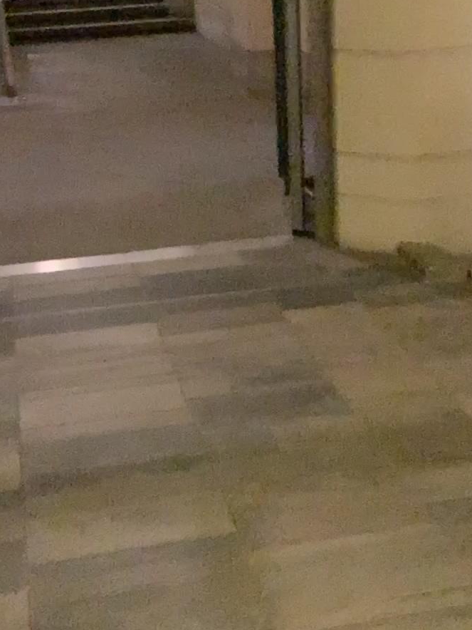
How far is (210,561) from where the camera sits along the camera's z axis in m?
2.64

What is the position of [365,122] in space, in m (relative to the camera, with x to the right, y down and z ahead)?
(0.51, -0.76, 4.47)

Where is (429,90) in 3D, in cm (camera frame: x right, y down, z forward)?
(76, -87, 442)

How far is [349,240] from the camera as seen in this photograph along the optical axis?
4.67 m

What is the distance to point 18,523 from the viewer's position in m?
2.84

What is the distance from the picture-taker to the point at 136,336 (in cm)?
395

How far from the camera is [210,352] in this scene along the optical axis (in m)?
3.78

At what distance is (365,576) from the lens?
8.36 ft

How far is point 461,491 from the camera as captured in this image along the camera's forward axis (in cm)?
287

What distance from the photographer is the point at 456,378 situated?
3482 millimetres

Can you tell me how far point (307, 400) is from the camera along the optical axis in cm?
341
